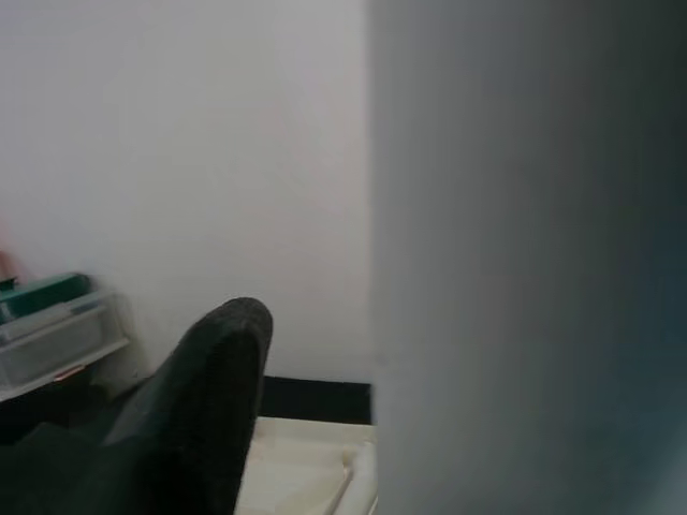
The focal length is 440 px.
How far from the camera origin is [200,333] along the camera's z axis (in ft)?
0.260

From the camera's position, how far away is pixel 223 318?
82 millimetres

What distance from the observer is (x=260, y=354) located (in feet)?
0.287

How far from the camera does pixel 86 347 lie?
3.155ft

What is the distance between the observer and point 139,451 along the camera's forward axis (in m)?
0.065

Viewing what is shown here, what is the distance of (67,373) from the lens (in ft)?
3.072

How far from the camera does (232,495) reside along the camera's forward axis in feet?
0.241

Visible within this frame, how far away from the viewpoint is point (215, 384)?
73 mm
